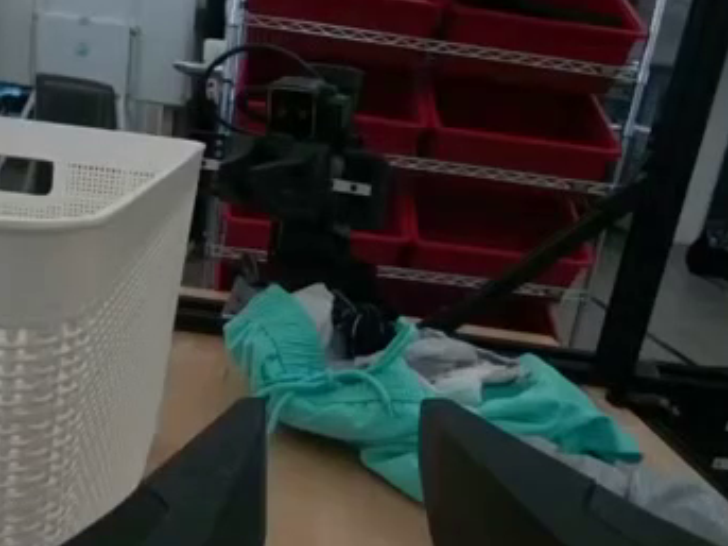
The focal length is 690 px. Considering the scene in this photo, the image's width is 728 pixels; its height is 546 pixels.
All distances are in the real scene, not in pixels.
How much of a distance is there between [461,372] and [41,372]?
43.5 cm

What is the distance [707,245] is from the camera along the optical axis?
1.025 meters

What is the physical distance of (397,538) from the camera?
0.418 metres

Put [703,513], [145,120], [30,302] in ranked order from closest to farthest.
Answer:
[30,302] → [703,513] → [145,120]

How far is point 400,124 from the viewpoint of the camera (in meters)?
1.862

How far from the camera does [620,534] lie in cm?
6.6

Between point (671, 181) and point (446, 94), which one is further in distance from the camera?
point (446, 94)

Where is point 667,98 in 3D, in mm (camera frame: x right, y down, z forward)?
(301, -173, 734)

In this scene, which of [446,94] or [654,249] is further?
[446,94]

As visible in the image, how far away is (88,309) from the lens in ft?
0.533

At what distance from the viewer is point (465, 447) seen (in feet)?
0.289

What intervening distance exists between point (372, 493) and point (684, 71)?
1.740 ft

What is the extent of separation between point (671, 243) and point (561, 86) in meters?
1.375

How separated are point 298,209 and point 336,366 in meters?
0.137

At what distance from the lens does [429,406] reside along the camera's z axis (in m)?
0.106

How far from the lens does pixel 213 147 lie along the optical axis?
0.617m

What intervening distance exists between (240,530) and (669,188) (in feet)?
2.455

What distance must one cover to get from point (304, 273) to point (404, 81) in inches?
56.44

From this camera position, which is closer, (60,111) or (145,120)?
(60,111)

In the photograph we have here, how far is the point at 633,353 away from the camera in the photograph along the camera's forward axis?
775mm

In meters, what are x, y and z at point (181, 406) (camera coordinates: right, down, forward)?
(-0.149, 0.109, 0.541)

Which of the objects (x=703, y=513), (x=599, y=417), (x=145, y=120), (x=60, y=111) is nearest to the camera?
(x=703, y=513)

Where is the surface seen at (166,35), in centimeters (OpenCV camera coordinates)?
(-126.6, -151.3, 434.7)
